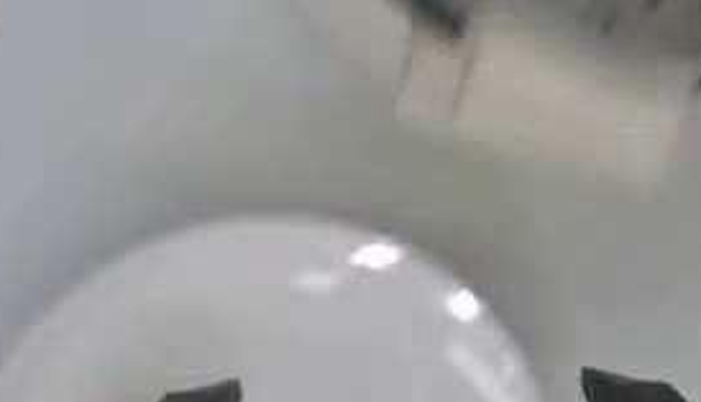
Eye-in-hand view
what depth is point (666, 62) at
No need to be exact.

Around 29 cm.

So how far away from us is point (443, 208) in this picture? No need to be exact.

Around 48 cm.

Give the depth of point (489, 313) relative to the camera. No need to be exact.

Around 46 cm.

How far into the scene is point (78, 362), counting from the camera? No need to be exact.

Around 42 cm.

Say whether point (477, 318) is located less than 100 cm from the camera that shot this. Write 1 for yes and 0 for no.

1

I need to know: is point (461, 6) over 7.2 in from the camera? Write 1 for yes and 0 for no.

1

